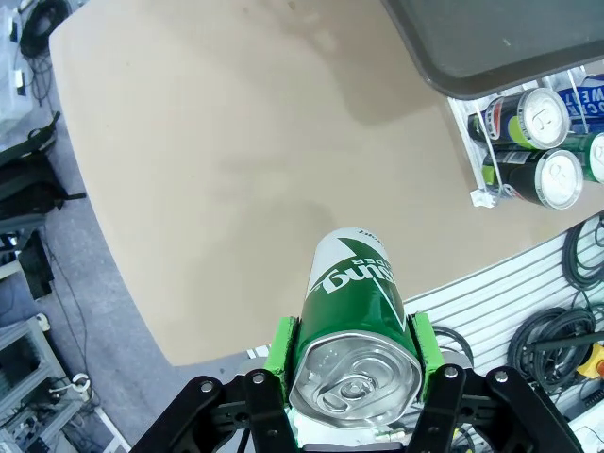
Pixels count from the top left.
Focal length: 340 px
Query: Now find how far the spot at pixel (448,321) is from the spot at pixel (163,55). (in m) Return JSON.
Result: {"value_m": 0.642}
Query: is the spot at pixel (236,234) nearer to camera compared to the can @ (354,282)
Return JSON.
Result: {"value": false}
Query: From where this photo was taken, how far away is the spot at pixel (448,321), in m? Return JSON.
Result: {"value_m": 0.587}
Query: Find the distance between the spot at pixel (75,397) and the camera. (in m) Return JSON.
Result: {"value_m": 1.554}
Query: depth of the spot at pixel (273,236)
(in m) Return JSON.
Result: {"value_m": 0.430}
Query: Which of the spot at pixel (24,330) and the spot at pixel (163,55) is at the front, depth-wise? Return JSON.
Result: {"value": "spot at pixel (163,55)"}
